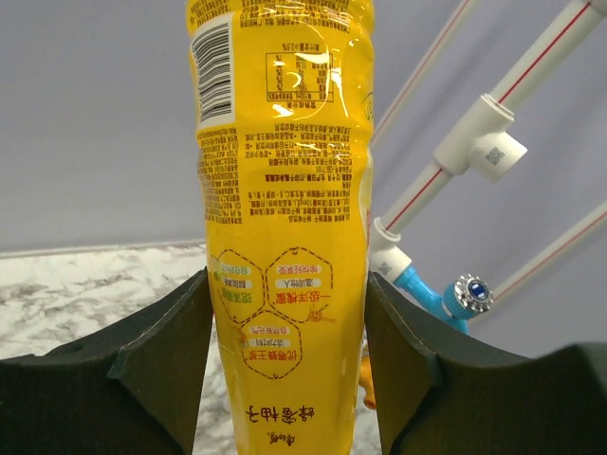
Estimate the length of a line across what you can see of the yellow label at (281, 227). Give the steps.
Actual span ≈ 5.4 cm
Edge pixels: (206, 227), (368, 227)
Span in the image = 368 - 206 = 162 px
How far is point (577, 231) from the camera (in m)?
0.608
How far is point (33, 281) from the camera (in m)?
0.646
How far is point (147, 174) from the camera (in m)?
0.700
